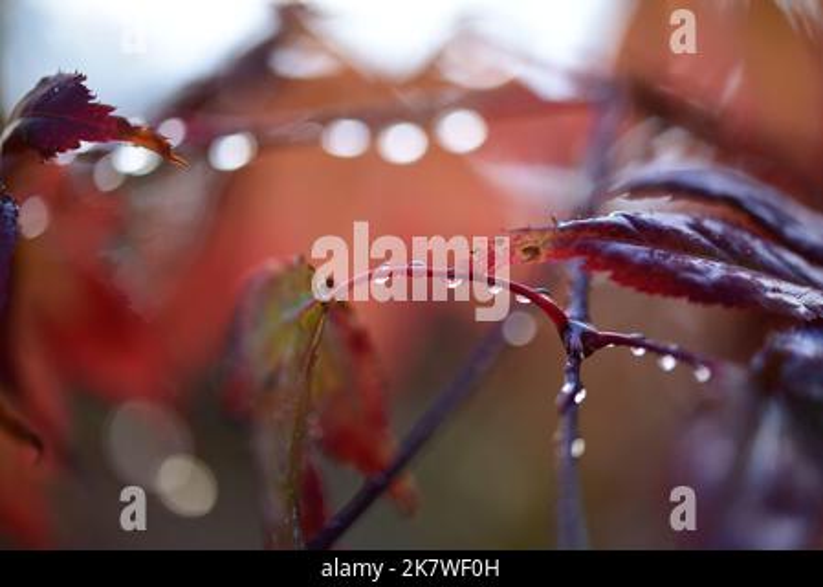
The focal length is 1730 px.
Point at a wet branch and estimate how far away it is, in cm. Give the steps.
Location: (415, 439)
Edge pixels: (319, 549), (501, 331)
Apparent span = sqrt((501 - 319)^2 + (549 - 331)^2) = 284 px
Actual span: about 4.9 cm
Depth = focal length * actual span / apparent span = 1730 * 4.9 / 284 = 29.8 cm
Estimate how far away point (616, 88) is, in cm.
37.3
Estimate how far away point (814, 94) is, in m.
0.355
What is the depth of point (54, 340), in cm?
39.7
